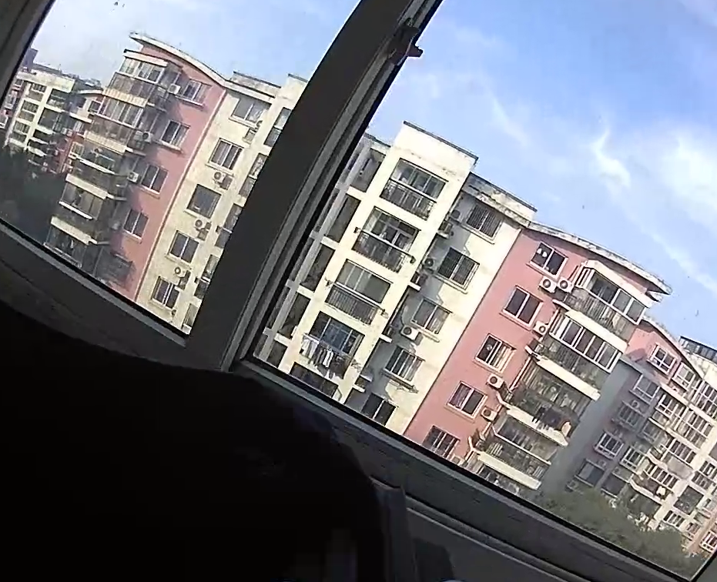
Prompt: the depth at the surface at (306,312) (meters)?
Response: 0.617

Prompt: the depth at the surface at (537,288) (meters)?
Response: 0.571

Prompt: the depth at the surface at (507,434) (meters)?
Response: 0.589

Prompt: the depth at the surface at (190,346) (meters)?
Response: 0.580

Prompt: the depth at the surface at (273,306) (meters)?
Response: 0.622

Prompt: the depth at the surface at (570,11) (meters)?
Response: 0.533

